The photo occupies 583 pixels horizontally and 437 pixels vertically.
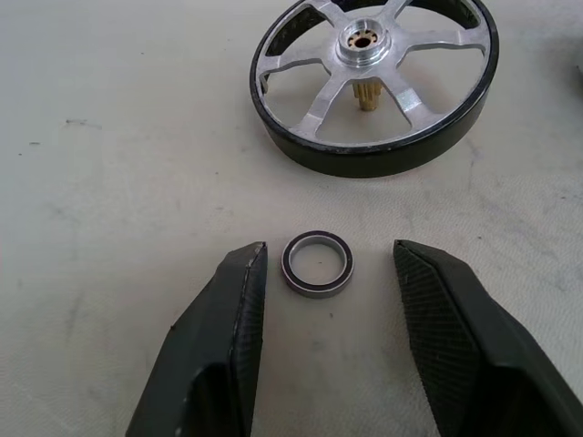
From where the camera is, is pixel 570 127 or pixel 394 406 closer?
pixel 394 406

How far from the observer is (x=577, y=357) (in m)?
0.077

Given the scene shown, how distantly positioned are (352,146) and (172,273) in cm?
6.2

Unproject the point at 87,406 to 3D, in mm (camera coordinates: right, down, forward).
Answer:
(-50, 46, 87)

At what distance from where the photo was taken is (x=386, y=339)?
86mm

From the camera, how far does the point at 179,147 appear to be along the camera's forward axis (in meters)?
0.127

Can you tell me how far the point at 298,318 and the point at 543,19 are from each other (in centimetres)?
13.7

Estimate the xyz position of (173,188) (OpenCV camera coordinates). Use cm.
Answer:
(-3.9, -1.1, 11.9)

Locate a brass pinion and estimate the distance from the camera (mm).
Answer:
(366, 95), 110 mm

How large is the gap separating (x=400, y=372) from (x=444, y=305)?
20mm

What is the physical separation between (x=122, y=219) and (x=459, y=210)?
0.338 feet

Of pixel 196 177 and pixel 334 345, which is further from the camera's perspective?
pixel 196 177

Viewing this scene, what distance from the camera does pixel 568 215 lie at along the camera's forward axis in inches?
3.81

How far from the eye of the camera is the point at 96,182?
12.4cm

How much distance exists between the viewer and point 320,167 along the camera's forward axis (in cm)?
10.9

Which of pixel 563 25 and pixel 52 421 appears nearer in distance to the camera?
pixel 52 421

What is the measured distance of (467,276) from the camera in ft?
0.260

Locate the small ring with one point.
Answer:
(317, 263)

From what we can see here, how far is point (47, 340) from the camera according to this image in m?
0.097
